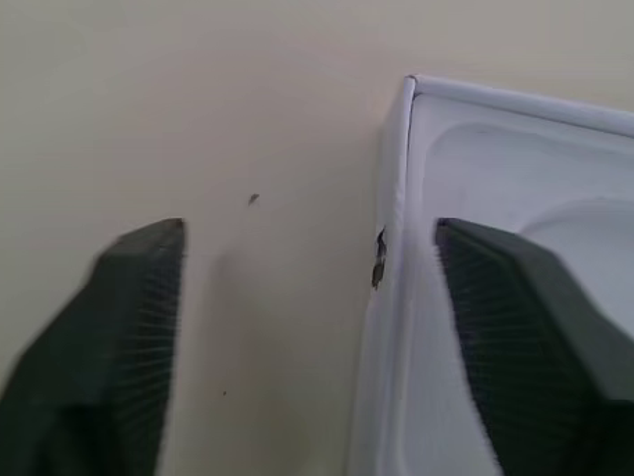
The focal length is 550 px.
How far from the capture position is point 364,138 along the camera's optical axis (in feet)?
0.422

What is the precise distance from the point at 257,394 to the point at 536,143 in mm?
81

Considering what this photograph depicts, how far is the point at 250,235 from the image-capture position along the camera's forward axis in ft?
0.398

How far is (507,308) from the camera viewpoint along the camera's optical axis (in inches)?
3.06

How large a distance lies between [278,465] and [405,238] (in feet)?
0.163

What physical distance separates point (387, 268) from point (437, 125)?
0.116 ft

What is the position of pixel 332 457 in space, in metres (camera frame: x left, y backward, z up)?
(-0.003, -0.105, -0.040)

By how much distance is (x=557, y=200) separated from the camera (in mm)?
125

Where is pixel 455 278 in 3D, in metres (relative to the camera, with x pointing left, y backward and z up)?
(-0.022, -0.093, -0.006)

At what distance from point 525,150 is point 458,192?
1.9cm

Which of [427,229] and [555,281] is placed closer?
[555,281]

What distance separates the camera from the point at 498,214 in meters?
0.122

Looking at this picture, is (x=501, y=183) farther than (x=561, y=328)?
Yes

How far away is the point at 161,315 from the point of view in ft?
0.258

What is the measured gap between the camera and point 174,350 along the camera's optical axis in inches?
3.34

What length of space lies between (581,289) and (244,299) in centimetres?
6.5

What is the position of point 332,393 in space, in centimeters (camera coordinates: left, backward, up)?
(-0.3, -11.0, -3.0)

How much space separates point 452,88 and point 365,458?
0.079 m

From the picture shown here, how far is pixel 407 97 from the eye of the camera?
0.120 meters

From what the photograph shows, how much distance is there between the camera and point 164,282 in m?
0.080
